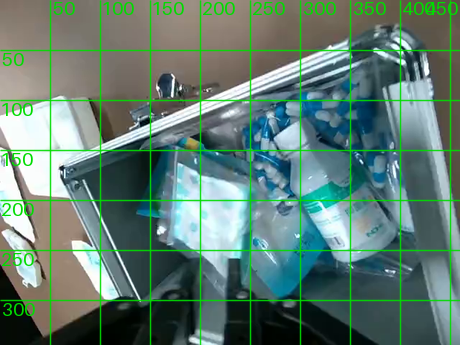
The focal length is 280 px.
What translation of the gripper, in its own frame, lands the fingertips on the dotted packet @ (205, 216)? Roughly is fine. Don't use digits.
Ten millimetres to the left, nineteen millimetres up, forty-three millimetres forward

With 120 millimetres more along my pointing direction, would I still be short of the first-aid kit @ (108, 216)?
No

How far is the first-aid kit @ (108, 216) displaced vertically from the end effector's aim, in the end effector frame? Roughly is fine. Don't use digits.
Six millimetres up

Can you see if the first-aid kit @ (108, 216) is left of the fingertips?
Yes

